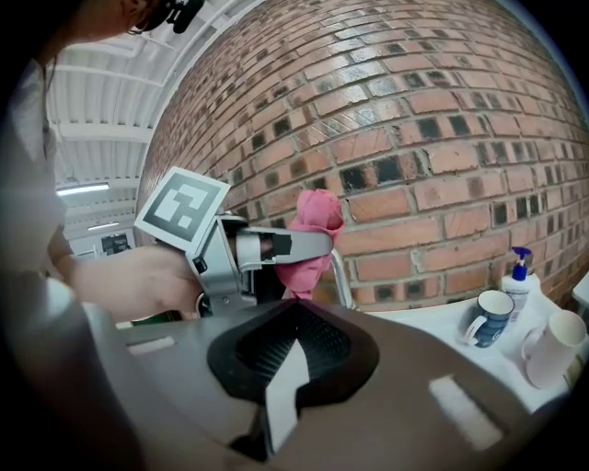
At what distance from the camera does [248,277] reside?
0.494ft

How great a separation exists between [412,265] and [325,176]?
9.89 inches

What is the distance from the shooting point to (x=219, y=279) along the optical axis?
0.09 meters

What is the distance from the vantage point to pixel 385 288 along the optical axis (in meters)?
0.25

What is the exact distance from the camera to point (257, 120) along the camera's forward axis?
320 mm

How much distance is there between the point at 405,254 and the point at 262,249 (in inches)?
10.32

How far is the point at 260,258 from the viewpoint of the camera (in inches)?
4.72

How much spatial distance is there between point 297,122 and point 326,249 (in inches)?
11.92

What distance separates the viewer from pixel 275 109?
11.45 inches

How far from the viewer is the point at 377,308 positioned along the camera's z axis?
0.27m

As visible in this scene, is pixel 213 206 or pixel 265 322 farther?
pixel 213 206

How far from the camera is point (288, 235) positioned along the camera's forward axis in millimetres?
127

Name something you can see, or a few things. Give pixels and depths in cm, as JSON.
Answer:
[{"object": "faucet", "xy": [342, 275], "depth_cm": 21.5}, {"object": "cloth", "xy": [317, 208], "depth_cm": 15.3}]

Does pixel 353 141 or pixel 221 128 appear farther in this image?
pixel 221 128

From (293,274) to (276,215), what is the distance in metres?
0.23

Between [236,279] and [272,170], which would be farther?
[272,170]

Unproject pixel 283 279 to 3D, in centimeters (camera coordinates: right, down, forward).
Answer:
(-1.3, 4.9, 14.1)

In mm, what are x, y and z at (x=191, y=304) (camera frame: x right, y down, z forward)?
(-92, 63, 97)
